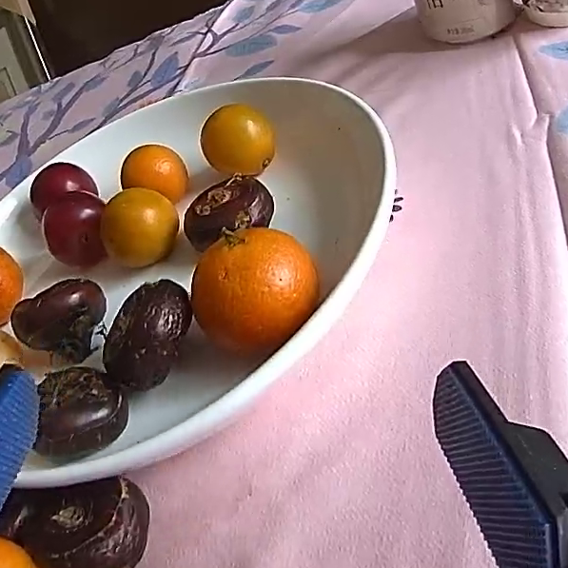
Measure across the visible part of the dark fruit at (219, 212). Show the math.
Actual size ≈ 4.0 cm
Edges: (184, 226), (270, 193)
Size in pixels = √((270 − 184)² + (226 − 193)²) = 92 px
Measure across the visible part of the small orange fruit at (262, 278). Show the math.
Actual size ≈ 4.3 cm
Edges: (207, 334), (299, 242)
Size in pixels = √((299 − 207)² + (334 − 242)²) = 130 px
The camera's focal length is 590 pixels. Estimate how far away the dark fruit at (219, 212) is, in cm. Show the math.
Depth = focal length × actual size / size in pixels = 590 × 4.0 / 92 = 25.7 cm
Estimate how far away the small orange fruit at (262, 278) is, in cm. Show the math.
Depth = focal length × actual size / size in pixels = 590 × 4.3 / 130 = 19.5 cm
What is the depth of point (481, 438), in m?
0.087
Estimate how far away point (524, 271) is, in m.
0.190
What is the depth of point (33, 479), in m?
0.161
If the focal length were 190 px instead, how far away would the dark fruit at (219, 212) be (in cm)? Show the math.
Depth = focal length × actual size / size in pixels = 190 × 4.0 / 92 = 8.3 cm
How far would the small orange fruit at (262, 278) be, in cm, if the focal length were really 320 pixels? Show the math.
Depth = focal length × actual size / size in pixels = 320 × 4.3 / 130 = 10.6 cm
